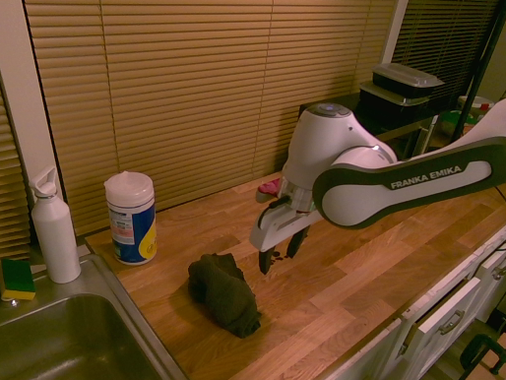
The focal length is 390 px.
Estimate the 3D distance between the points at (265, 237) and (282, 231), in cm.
4.6
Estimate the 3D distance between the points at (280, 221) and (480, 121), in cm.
32.7
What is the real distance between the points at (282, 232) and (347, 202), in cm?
19.8
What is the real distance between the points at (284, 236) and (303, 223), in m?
0.054
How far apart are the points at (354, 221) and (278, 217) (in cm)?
15.4
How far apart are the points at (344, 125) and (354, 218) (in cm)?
15.0
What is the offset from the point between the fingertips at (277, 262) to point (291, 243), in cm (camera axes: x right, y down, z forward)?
3.2, -3.8, 0.9
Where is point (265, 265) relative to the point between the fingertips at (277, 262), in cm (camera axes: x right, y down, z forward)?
-2.8, -0.2, -5.0
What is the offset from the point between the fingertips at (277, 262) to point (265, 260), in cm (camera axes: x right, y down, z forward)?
-2.9, -1.3, -5.9
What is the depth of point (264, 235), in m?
0.676
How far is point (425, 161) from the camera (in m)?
0.490
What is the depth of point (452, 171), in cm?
48.0
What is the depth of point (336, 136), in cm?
60.4
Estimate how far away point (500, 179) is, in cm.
46.9
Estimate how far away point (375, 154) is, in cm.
59.3
